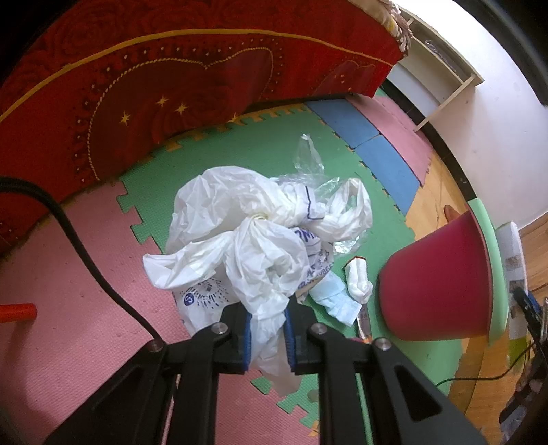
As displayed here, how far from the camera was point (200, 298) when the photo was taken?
107 mm

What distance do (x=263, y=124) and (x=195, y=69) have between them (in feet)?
0.818

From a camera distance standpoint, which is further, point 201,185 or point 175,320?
point 175,320

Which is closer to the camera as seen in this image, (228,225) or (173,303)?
(228,225)

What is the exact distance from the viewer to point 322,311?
323mm

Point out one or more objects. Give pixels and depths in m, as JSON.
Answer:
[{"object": "slippery white bag", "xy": [247, 233], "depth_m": 0.106}]

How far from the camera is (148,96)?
21.0 cm

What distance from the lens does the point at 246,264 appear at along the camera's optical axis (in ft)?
0.323

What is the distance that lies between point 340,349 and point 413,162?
41.80 inches

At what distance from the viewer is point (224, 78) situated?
0.270 m

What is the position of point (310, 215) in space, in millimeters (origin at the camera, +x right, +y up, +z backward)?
(27, 11, -124)

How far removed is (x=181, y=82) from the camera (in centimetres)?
23.0

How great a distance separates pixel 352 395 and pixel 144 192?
34.7cm

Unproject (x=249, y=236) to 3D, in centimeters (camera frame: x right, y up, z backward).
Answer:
(-0.8, -0.1, -10.5)

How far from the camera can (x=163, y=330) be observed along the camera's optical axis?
0.762ft

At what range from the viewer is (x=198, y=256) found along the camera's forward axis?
10.5 centimetres

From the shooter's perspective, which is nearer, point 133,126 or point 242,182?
point 242,182

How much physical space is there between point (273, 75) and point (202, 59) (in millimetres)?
193
